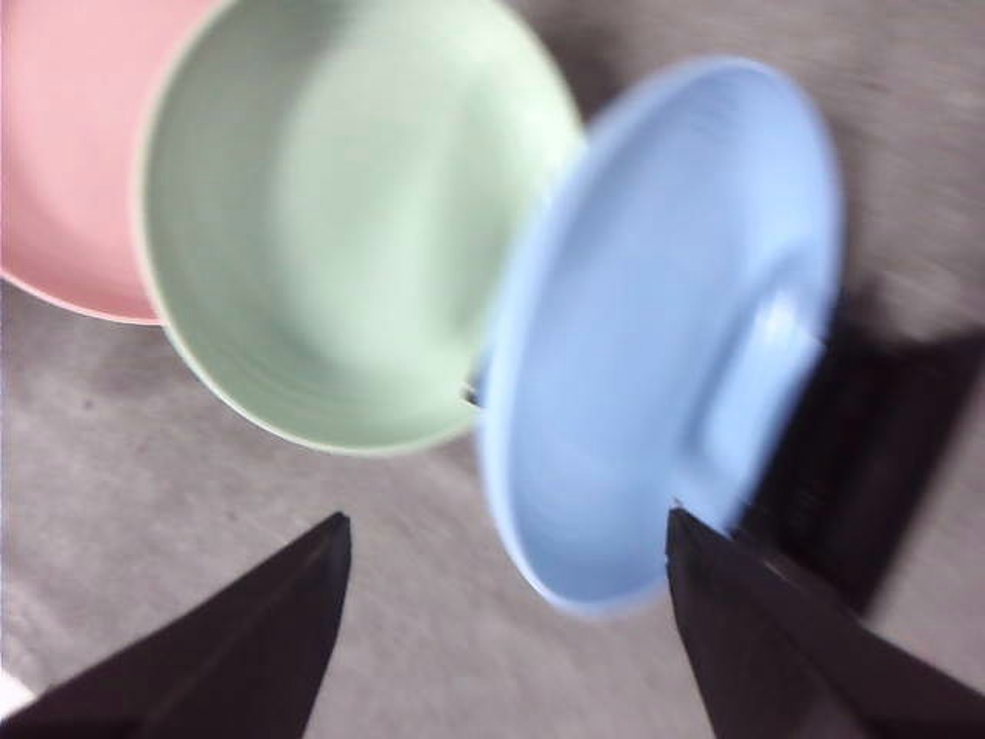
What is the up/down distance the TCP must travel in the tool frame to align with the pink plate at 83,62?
3 inches up
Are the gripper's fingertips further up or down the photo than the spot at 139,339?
down
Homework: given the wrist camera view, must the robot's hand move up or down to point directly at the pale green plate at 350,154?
up
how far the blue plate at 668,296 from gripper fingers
roughly 7 inches
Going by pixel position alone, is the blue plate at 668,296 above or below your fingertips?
above
